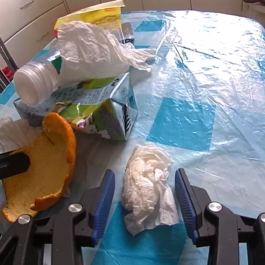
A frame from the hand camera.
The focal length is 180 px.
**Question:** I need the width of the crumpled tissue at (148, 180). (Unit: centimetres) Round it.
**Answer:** That'd be about 3 cm.

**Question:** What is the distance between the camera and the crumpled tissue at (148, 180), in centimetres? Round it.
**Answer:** That's 11 cm.

